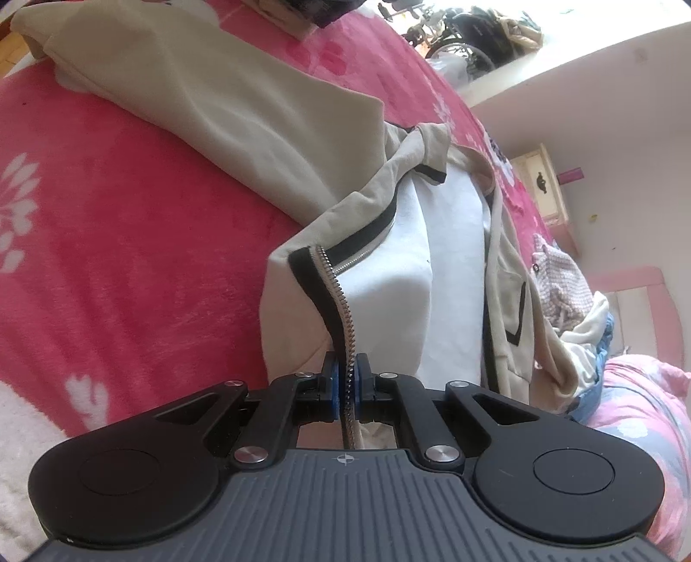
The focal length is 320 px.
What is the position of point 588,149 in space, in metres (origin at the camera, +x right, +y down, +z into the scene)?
(1.408, -0.778, 1.361)

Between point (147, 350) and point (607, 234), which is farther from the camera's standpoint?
point (607, 234)

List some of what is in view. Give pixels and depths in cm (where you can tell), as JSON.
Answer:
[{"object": "pink flowered blanket", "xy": [108, 241], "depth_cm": 14.8}, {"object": "wheelchair", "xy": [467, 39], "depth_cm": 144.4}, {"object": "metal zipper", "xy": [340, 294]}, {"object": "beige zip jacket", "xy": [207, 116], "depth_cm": 20.6}]

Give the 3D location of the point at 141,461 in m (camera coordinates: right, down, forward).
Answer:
(-0.044, 0.038, 0.049)

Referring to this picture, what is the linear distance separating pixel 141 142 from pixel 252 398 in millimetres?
191

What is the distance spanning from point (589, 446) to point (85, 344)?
213 millimetres

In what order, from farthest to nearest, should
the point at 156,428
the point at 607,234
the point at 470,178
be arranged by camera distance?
1. the point at 607,234
2. the point at 470,178
3. the point at 156,428

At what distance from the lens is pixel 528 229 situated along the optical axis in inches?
31.08

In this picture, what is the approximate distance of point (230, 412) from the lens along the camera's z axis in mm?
77

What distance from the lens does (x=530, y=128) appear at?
1.440 m

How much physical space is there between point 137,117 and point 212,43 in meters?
0.124

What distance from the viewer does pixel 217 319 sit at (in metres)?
0.191

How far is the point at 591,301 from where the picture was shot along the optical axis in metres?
0.691

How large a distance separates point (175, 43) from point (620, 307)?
1.739 metres

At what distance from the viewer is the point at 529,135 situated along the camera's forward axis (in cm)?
148.1

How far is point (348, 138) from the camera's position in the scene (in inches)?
11.72

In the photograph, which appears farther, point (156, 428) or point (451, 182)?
point (451, 182)

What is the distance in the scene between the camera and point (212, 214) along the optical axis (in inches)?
8.01
